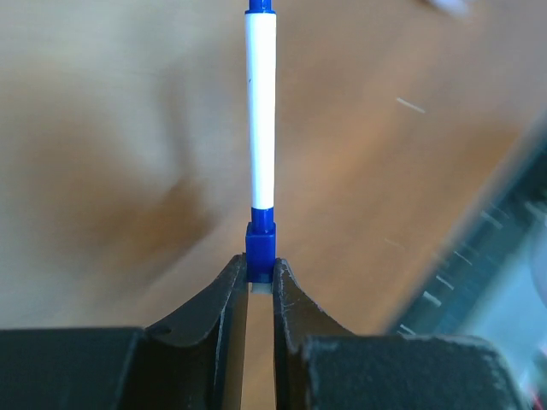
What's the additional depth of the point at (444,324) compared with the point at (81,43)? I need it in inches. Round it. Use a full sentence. The difference in camera distance, the point at (444,324) minus the point at (81,43), is 10 inches.
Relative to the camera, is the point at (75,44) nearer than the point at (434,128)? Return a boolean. True
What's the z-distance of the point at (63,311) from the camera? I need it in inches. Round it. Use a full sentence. From the look of it, the point at (63,311) is 6 inches from the camera.
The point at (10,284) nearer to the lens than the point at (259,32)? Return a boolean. False
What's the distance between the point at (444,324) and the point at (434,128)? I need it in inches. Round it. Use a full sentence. The estimated distance from the point at (434,128) to the point at (444,324) is 9 inches.
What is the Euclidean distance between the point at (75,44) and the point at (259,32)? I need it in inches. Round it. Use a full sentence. As the crow flies, the point at (75,44) to the point at (259,32) is 3 inches.
